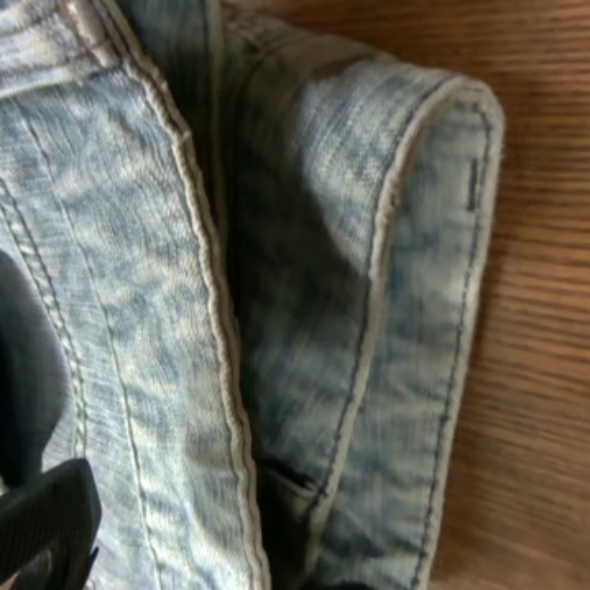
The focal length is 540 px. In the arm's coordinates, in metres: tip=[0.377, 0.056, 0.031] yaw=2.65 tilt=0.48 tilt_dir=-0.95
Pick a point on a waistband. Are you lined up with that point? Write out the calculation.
Waistband: pixel (28, 46)
Spot straight below the gripper: (430, 407)
Offset right in the image ≈ -0.052 m
Offset up in the image ≈ 0.074 m
Image right, in the arm's axes = (cos(yaw), sin(yaw)) = (cos(2.65), sin(2.65)) = (-0.882, 0.472)
Image up, in the arm's axes = (-sin(yaw), cos(yaw)) = (-0.472, -0.882)
Move = offset right × image right + offset up × image up = -0.052 × (-0.882, 0.472) + 0.074 × (-0.472, -0.882) = (0.011, -0.090) m
New position = tip + move = (0.377, 0.056) + (0.011, -0.090) = (0.388, -0.034) m
Distance to move = √(0.011² + (-0.090)²) = 0.091 m
Lined up (within 0.02 m)? 0.091 ≥ 0.02, so no
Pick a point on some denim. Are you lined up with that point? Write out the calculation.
Denim: pixel (156, 179)
Spot straight below the gripper: (430, 407)
Offset right in the image ≈ -0.036 m
Offset up in the image ≈ 0.053 m
Image right, in the arm's axes = (cos(yaw), sin(yaw)) = (cos(2.65), sin(2.65)) = (-0.882, 0.472)
Image up, in the arm's axes = (-sin(yaw), cos(yaw)) = (-0.472, -0.882)
Move = offset right × image right + offset up × image up = -0.036 × (-0.882, 0.472) + 0.053 × (-0.472, -0.882) = (0.007, -0.064) m
New position = tip + move = (0.377, 0.056) + (0.007, -0.064) = (0.384, -0.008) m
Distance to move = √(0.007² + (-0.064)²) = 0.064 m
Lined up (within 0.02 m)? 0.064 ≥ 0.02, so no
